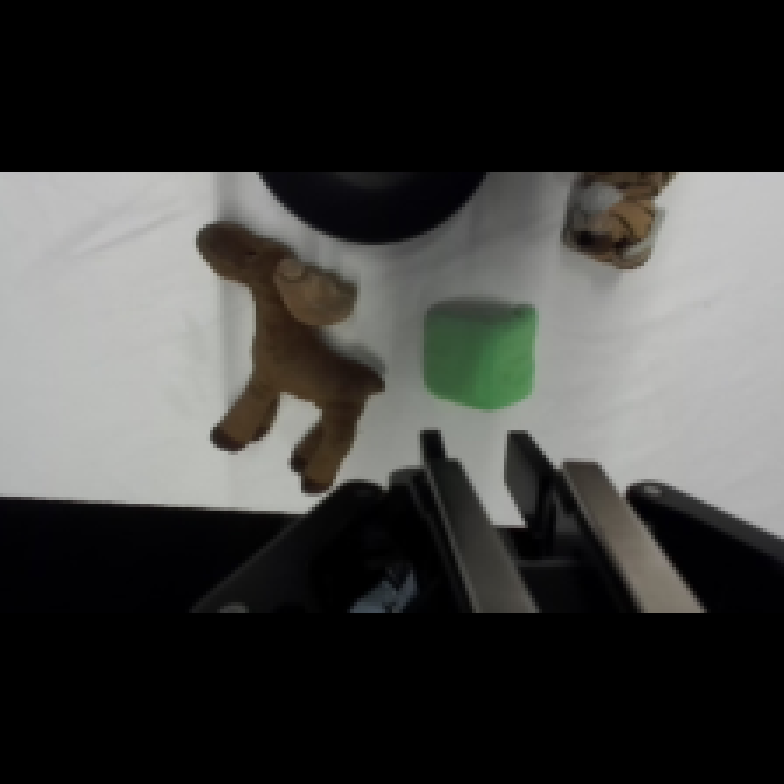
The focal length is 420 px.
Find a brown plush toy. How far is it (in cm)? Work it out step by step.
Location: (617, 218)
Edges: (576, 203), (661, 224)
Apparent size = √((661 − 576)² + (224 − 203)²) = 88 px
Actual size ≈ 6.4 cm
Distance from the camera = focal length × actual size / apparent size = 420 × 6.4 / 88 = 30.5 cm
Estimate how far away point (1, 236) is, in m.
0.348
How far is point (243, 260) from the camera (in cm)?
31.2
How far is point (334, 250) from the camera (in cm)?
35.6
